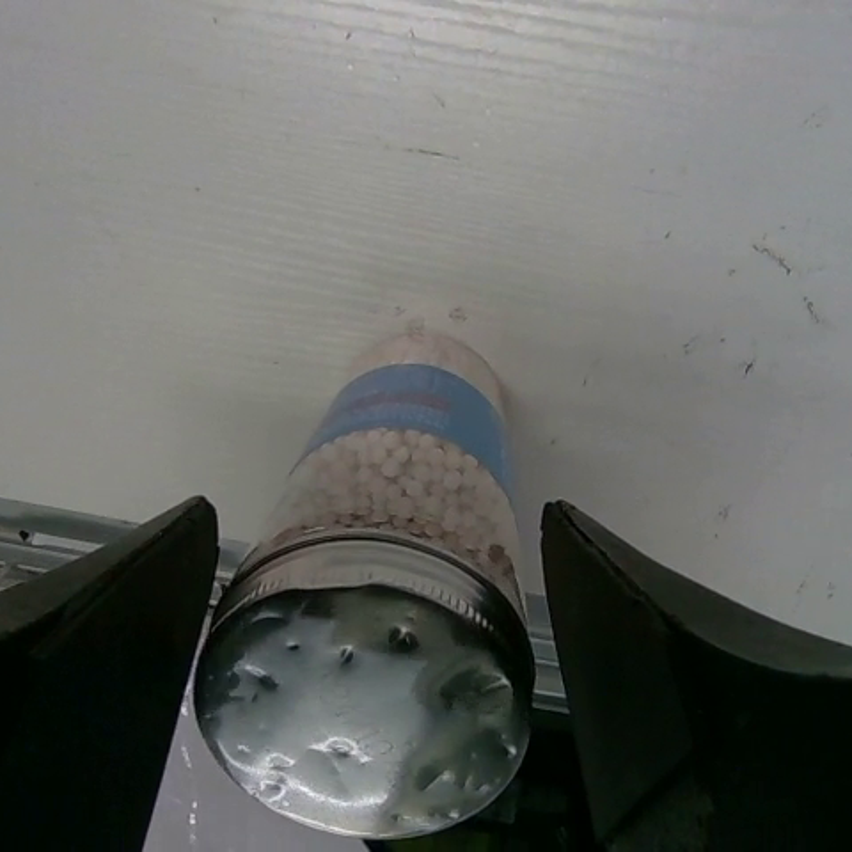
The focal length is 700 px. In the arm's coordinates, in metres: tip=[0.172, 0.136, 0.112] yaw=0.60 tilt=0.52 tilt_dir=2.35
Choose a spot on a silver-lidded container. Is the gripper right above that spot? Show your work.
Silver-lidded container: at (366, 666)
Where the gripper would land: (379, 513)
Error right in the image ≈ 0.004 m
Error up in the image ≈ -0.005 m
Image right, in the arm's axes = (cos(yaw), sin(yaw)) = (cos(0.60), sin(0.60)) = (0.825, 0.565)
Image up, in the arm's axes = (-sin(yaw), cos(yaw)) = (-0.565, 0.825)
Move = error right × image right + error up × image up = 0.004 × (0.825, 0.565) + (-0.005) × (-0.565, 0.825) = (0.006, -0.002) m
Goal = tip + move = (0.172, 0.136) + (0.006, -0.002) = (0.178, 0.134) m
Length of the move = √(0.006² + (-0.002)²) = 0.006 m
Lined up (within 0.02 m)? 0.006 < 0.02, so yes
